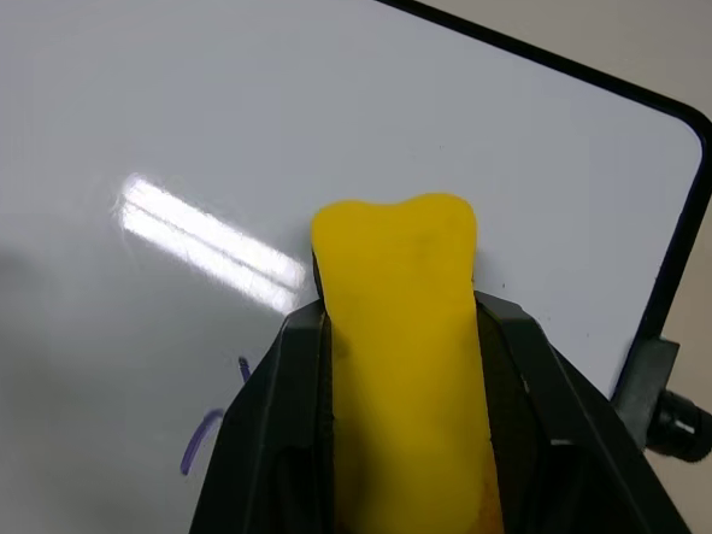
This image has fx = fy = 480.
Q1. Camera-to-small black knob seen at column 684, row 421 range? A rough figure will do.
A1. 0.10 m

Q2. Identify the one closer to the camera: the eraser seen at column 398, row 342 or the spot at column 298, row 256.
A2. the eraser seen at column 398, row 342

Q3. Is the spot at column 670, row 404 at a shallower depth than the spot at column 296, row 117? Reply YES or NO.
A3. YES

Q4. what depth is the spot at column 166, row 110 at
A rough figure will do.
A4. 0.13 m

